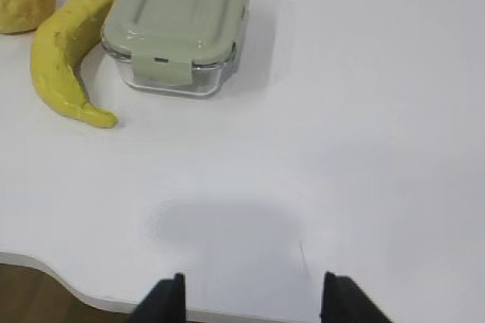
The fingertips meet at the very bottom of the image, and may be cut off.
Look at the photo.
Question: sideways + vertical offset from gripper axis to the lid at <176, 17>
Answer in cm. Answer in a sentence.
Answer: Shift 5.0 cm to the left and 3.8 cm up.

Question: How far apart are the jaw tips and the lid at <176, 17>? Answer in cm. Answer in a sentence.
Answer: The gap is 31.4 cm.

